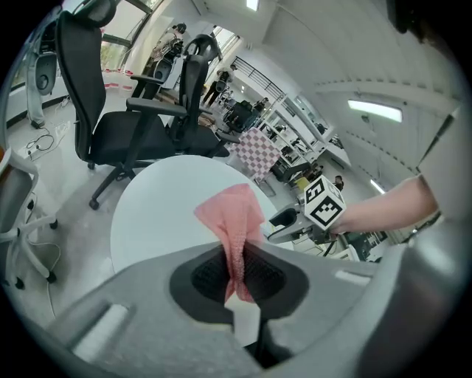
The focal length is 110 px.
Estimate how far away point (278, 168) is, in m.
2.064
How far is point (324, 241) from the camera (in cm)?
21.9
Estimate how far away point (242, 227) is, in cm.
9.0
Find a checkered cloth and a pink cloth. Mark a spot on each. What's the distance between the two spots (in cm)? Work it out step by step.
Checkered cloth: at (256, 151), depth ≈ 174.8 cm
Pink cloth: at (231, 212), depth ≈ 9.4 cm
Gap across the image ≈ 68.2 cm
Depth gap = 174.8 − 9.4 = 165.4 cm
Distance = √(gap across the image² + depth gap²) = √(68.2² + 165.4²) = 178.9 cm
